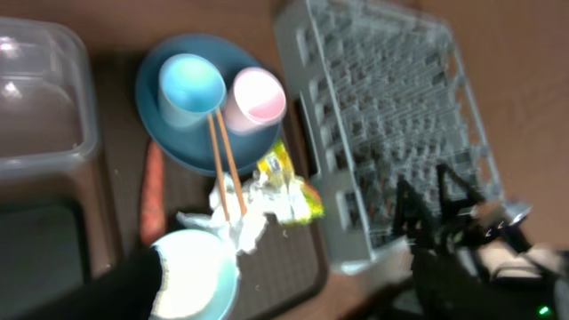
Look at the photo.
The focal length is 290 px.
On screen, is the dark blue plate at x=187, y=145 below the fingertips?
no

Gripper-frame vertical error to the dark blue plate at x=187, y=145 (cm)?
8.8 centimetres down

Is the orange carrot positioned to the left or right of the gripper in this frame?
left

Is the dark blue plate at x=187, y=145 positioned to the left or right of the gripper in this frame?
left

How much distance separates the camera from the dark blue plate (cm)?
about 40.8 centimetres

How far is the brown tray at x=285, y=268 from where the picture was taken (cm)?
about 44.8 centimetres

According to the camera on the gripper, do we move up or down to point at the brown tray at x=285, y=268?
down

